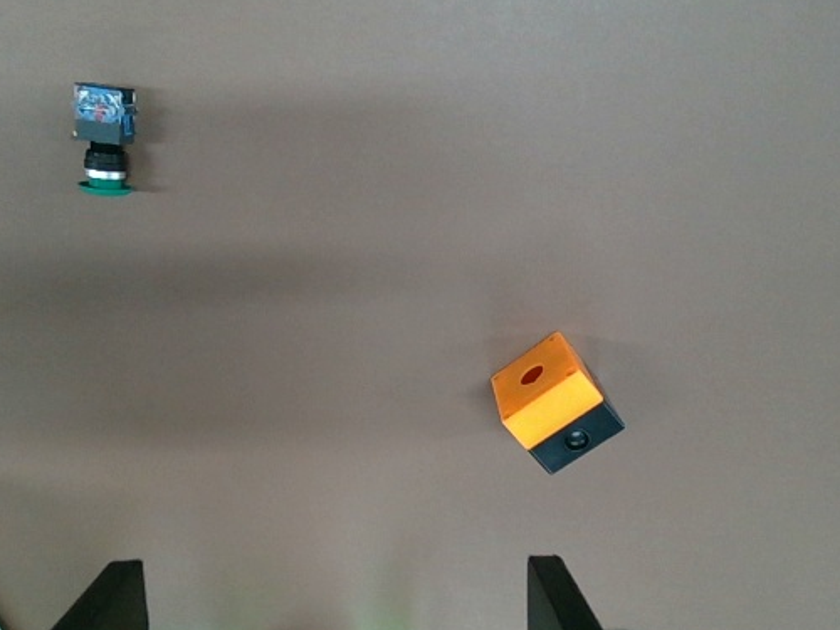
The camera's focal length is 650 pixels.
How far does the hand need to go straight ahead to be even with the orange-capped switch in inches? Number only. 12.9
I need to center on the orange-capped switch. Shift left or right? right
